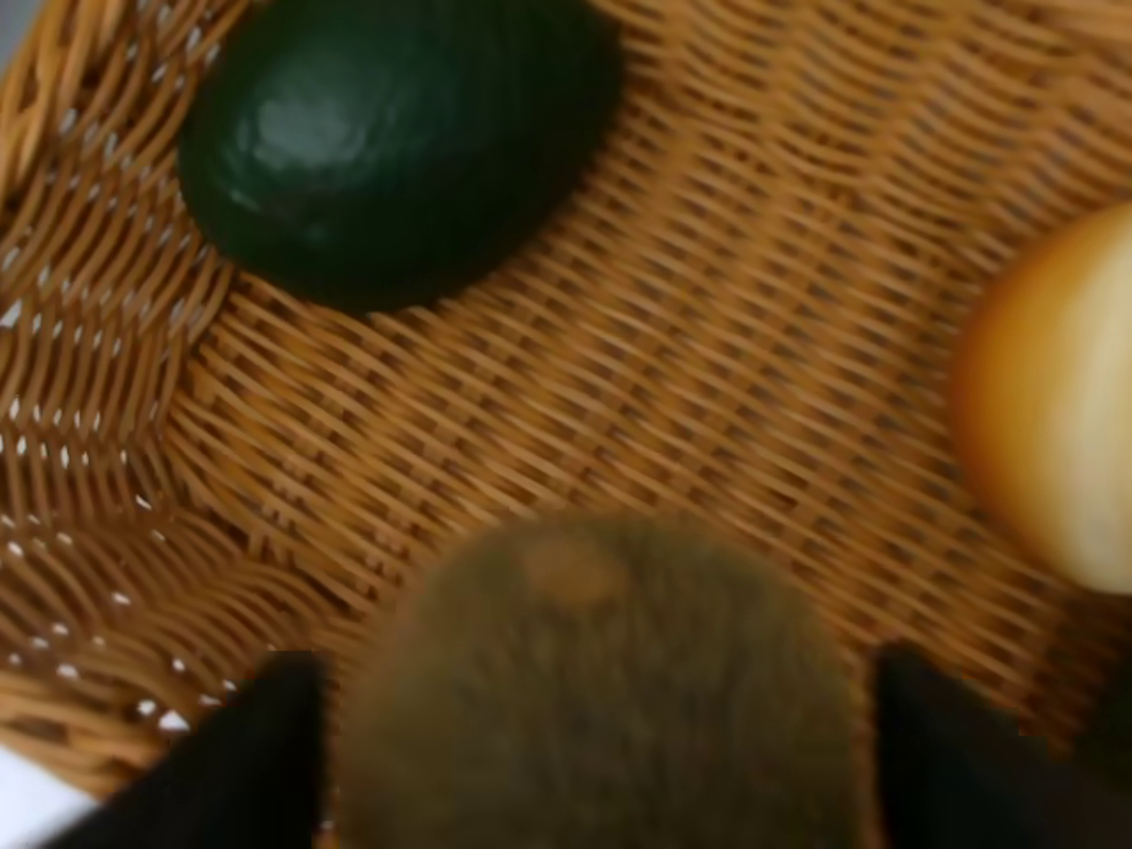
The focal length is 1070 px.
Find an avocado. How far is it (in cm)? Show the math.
Position in the image: (397, 135)
Edge pixels: (179, 157), (593, 157)
Size in pixels = 593 - 179 = 414 px
Real size ≈ 7.5 cm
Depth = focal length × real size / size in pixels = 1070 × 7.5 / 414 = 19.4 cm
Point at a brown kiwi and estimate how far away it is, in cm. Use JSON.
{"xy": [604, 699], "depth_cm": 10.4}
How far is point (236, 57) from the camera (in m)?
0.186
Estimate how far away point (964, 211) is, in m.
0.203
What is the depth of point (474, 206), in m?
0.187
